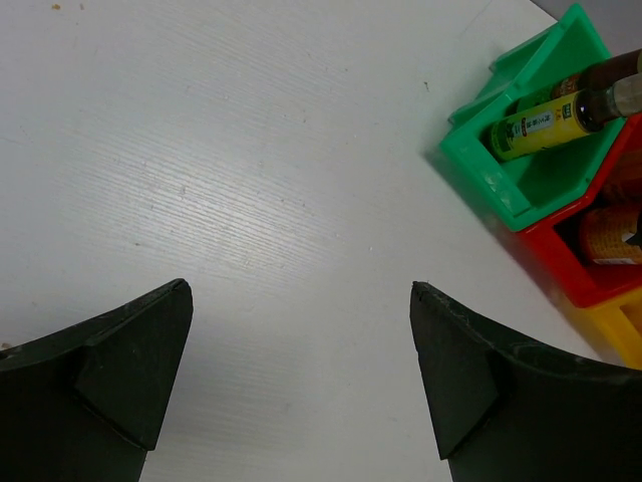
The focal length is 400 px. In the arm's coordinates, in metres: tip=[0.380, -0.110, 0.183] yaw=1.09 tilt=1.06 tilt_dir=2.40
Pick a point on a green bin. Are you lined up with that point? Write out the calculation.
Green bin: pixel (514, 198)
Where the gripper would land if it went straight down: (217, 290)
Offset right in the image ≈ 0.264 m
Offset up in the image ≈ 0.086 m
Image right, in the arm's axes = (cos(yaw), sin(yaw)) = (cos(1.09), sin(1.09)) = (0.462, 0.887)
Image up, in the arm's axes = (-sin(yaw), cos(yaw)) = (-0.887, 0.462)
Move = offset right × image right + offset up × image up = 0.264 × (0.462, 0.887) + 0.086 × (-0.887, 0.462) = (0.046, 0.274) m
Goal = tip + move = (0.380, -0.110) + (0.046, 0.274) = (0.426, 0.164) m
Distance to move = √(0.046² + 0.274²) = 0.278 m
Lined up (within 0.02 m)? 0.278 ≥ 0.02, so no
